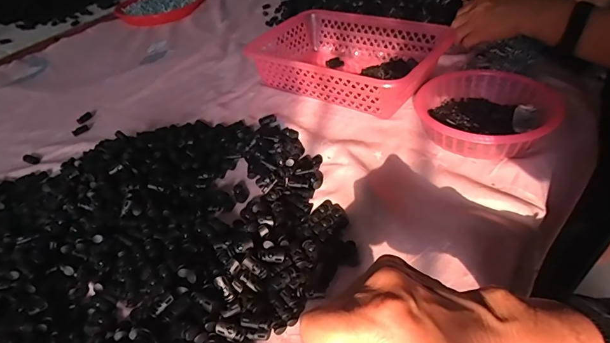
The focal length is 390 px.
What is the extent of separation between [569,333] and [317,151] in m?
0.36

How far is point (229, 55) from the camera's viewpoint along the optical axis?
0.81m

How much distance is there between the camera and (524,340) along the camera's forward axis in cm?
22.2

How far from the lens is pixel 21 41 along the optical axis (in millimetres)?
981

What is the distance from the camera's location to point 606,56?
540 mm

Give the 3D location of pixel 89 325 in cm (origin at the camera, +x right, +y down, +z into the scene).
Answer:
(-21.4, 15.2, 36.6)

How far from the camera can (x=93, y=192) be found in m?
0.45

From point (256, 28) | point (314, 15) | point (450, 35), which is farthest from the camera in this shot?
point (256, 28)

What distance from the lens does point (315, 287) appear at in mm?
379

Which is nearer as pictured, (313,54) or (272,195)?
(272,195)

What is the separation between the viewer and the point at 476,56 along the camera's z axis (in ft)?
2.23

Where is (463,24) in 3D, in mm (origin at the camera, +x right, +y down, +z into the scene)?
(258, -240, 664)

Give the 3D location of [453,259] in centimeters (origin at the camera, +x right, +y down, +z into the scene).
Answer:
(15.0, 8.9, 39.8)

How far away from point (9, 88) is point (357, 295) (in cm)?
87.2

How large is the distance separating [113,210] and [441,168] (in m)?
0.40

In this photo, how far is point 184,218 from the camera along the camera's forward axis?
452mm

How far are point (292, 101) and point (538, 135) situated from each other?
0.35 meters

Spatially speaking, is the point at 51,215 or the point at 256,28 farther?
the point at 256,28

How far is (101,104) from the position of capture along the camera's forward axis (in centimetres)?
70.4

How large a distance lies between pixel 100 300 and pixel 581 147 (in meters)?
0.65

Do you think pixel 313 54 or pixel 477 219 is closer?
pixel 477 219

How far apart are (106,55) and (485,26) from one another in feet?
2.48

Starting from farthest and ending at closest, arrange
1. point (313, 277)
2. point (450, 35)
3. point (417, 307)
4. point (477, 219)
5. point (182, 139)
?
point (450, 35) → point (182, 139) → point (477, 219) → point (313, 277) → point (417, 307)
